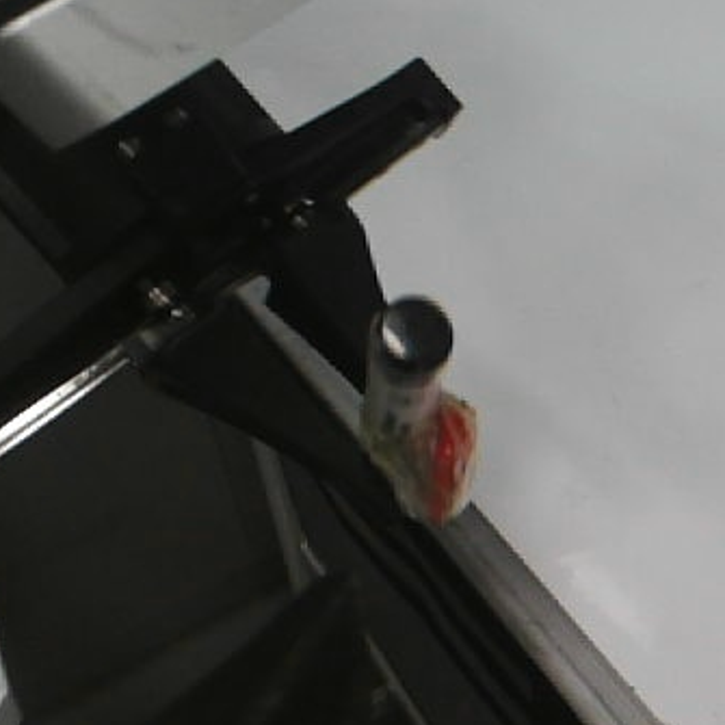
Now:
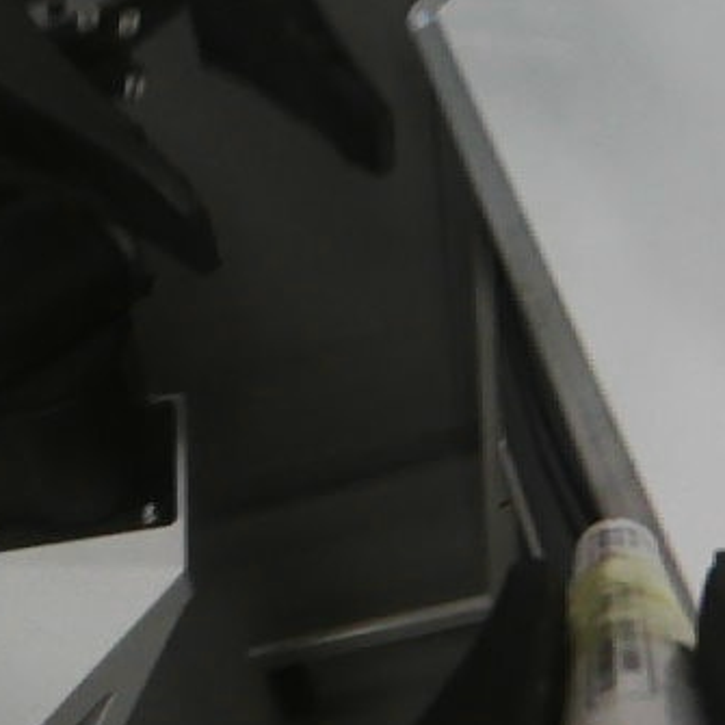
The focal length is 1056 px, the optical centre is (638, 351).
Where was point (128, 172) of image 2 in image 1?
moved
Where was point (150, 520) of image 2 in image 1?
out of view
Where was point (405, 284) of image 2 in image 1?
[171, 429]
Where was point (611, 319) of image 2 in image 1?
hidden
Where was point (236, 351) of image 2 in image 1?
[4, 547]
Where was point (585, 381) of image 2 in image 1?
hidden
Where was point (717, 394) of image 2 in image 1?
[476, 360]
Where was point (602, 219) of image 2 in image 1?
hidden
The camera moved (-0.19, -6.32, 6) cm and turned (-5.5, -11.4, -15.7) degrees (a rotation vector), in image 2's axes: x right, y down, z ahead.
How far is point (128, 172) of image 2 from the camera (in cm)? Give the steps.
In image 1: it moved, so can't triangulate
Estimated depth ≈ 18.5 cm
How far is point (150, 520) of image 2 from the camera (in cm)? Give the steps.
In image 1: out of view, so can't triangulate
Estimated depth ≈ 50.0 cm
